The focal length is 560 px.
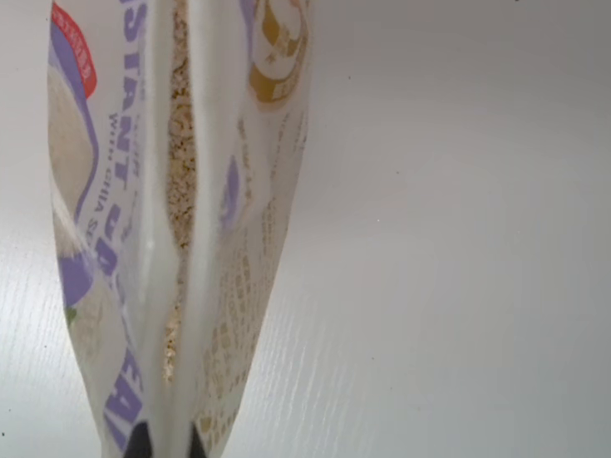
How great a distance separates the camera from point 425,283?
0.981ft

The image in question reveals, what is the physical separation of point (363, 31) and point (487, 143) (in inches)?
3.06

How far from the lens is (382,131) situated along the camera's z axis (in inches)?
11.09

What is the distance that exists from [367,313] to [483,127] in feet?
0.329

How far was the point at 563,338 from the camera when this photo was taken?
1.043 ft

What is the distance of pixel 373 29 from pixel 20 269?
0.203 metres

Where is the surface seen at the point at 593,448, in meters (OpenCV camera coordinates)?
(0.133, 0.095, 0.331)

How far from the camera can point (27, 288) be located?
0.849 feet

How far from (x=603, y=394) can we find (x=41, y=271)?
0.916 ft

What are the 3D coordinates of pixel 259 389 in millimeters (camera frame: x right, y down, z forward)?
(-26, 72, 293)

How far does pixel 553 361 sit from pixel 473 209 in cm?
8.0

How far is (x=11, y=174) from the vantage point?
24.7 cm

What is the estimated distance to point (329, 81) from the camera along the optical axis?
27.2cm

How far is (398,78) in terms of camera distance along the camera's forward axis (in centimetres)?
27.9

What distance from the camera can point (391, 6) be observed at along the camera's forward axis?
0.892ft

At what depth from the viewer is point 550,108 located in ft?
0.972

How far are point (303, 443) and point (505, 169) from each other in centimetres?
15.8

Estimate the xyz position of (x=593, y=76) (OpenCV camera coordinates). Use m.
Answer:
(0.132, -0.070, 0.298)
